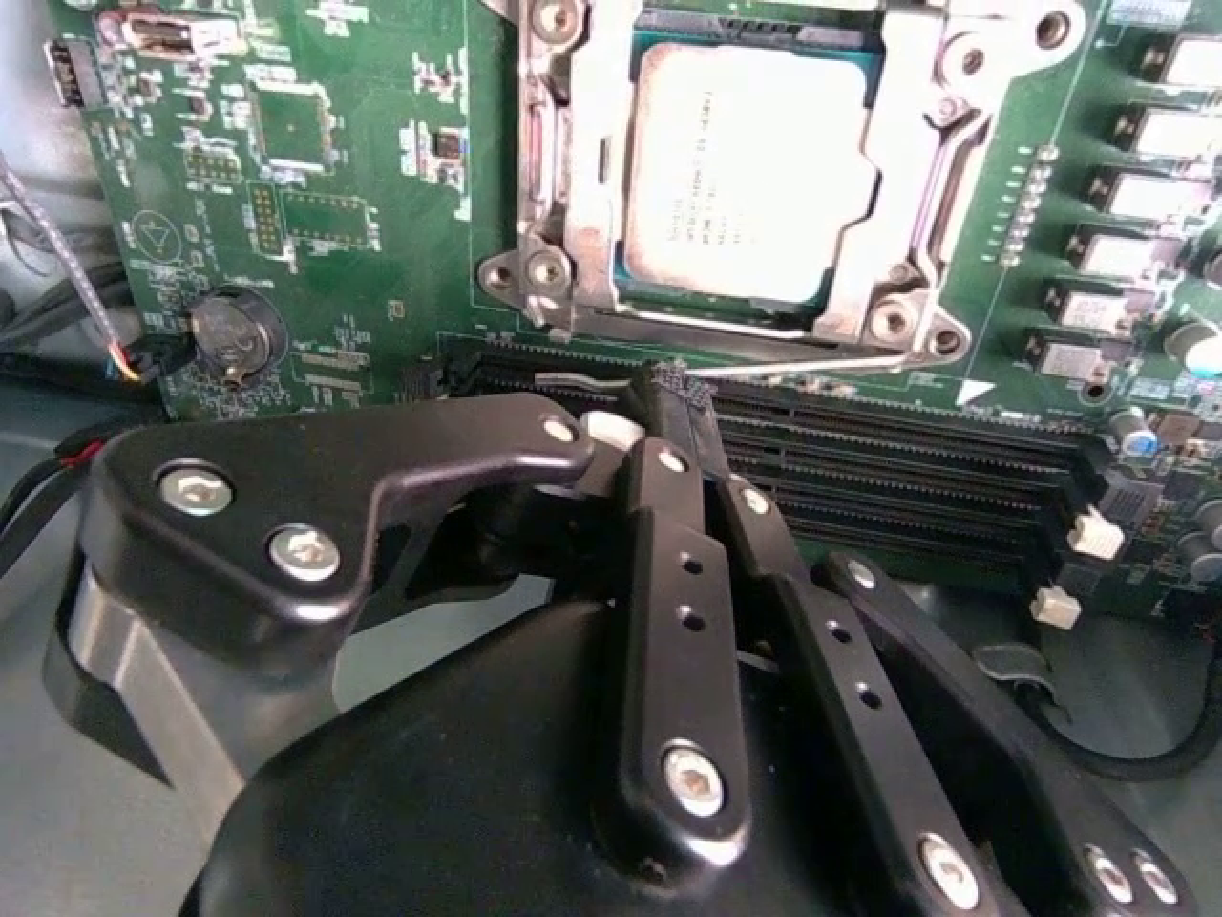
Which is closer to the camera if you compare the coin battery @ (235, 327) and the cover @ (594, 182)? the cover
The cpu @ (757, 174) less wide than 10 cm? yep
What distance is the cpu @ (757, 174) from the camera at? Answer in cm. approximately 13.6 cm
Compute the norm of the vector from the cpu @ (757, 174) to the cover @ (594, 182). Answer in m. approximately 0.030 m
